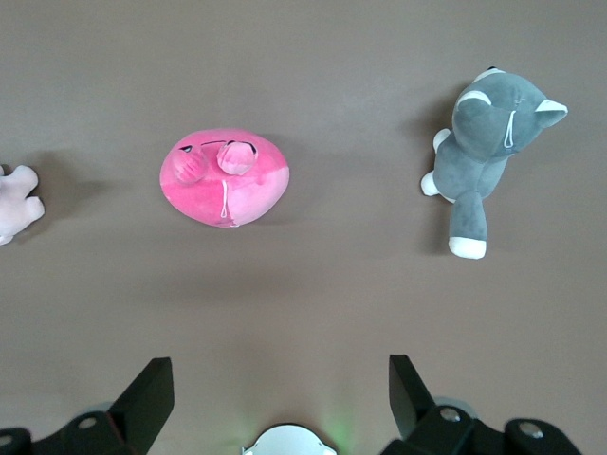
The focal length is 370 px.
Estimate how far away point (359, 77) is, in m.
0.599
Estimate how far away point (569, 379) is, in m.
0.694
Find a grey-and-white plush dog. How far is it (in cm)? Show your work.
Pixel: (484, 161)
Edge pixels: (450, 212), (527, 80)
Apparent size = sqrt((527 - 450)**2 + (212 - 80)**2) = 153 px
Real size ~ 20.2 cm
Distance from the camera = focal length * real size / apparent size = 370 * 20.2 / 153 = 48.8 cm
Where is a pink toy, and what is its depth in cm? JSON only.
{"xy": [226, 177], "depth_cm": 48.3}
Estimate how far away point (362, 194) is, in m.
0.636
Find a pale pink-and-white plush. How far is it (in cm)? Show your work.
Pixel: (14, 204)
Edge pixels: (22, 165), (22, 229)
Apparent size = 229 - 165 = 64 px
Real size ~ 10.9 cm
Distance from the camera = focal length * real size / apparent size = 370 * 10.9 / 64 = 63.0 cm
